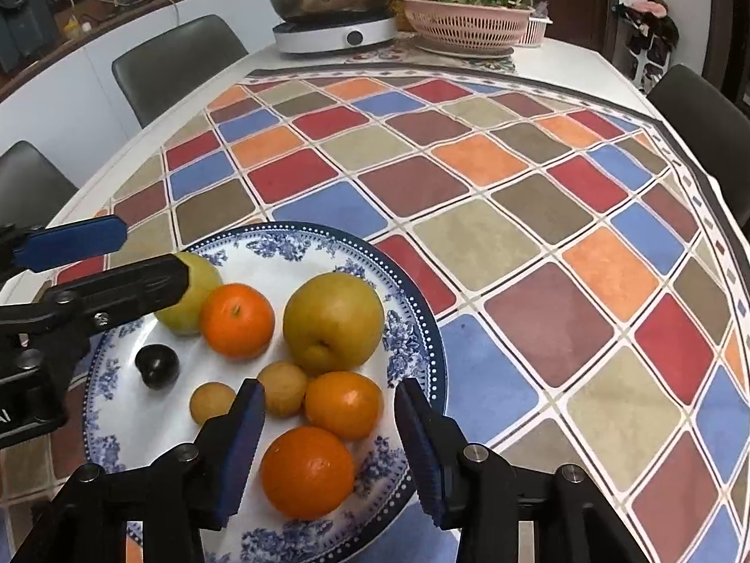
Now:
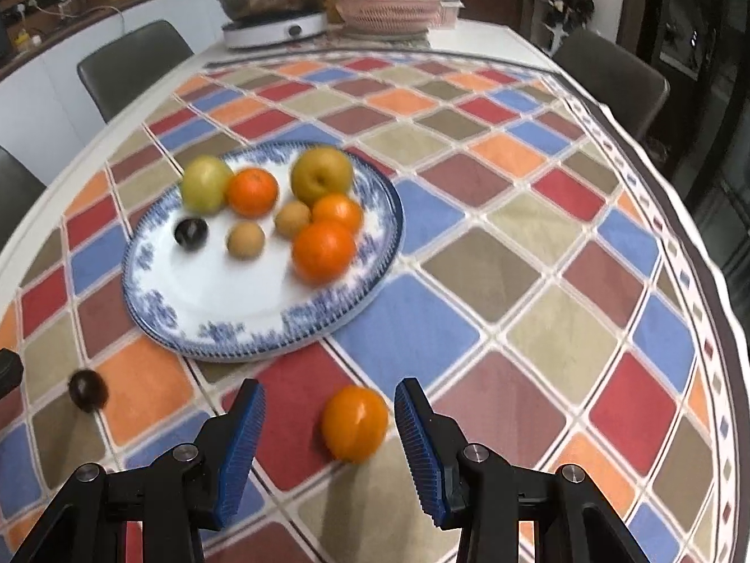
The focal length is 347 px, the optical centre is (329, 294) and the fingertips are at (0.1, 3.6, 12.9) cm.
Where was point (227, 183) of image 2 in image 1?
[206, 301]
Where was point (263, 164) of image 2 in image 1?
[268, 260]
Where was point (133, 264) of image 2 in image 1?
[96, 385]
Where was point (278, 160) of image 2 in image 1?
[289, 255]
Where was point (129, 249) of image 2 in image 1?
[96, 358]
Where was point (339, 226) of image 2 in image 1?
[336, 443]
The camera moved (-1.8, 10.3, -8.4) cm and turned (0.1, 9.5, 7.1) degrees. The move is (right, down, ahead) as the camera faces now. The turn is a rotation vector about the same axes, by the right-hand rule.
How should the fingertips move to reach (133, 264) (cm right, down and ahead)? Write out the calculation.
Same point in image 1: (96, 385)
Lens distortion: too large to triangulate
Depth ≈ 24.0 cm
Right of the camera ≈ -15.4 cm
Down from the camera ≈ -2.3 cm
Offset = (right, down, depth) − fingertips = (-15.4, -2.3, 24.0) − (0.1, 3.6, 12.9) = (-15.5, -5.9, 11.1) cm
Between the fingers? no
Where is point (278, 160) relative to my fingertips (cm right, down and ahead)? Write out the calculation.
Same point in image 1: (289, 255)
Lens distortion: too large to triangulate
Depth ≈ 30.0 cm
Right of the camera ≈ -4.8 cm
Down from the camera ≈ -12.4 cm
Offset = (right, down, depth) − fingertips = (-4.8, -12.4, 30.0) − (0.1, 3.6, 12.9) = (-4.9, -16.0, 17.1) cm
Between the fingers? no
